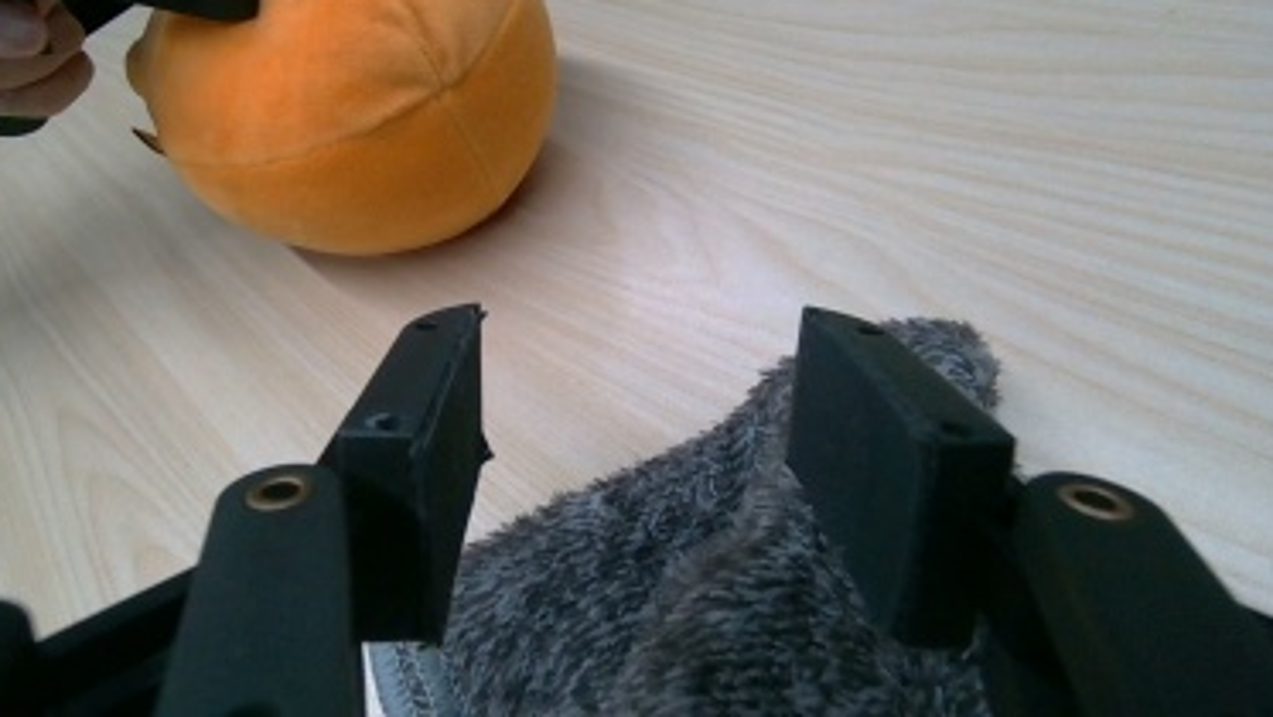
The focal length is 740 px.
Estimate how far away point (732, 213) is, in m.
0.228
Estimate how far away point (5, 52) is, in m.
0.207
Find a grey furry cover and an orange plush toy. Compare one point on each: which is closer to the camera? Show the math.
Grey furry cover: pixel (704, 609), depth ≈ 11.8 cm
Orange plush toy: pixel (353, 110), depth ≈ 19.7 cm
Compare the depths: 11.8 < 19.7
Closer to the camera: grey furry cover
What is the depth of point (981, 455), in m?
0.066
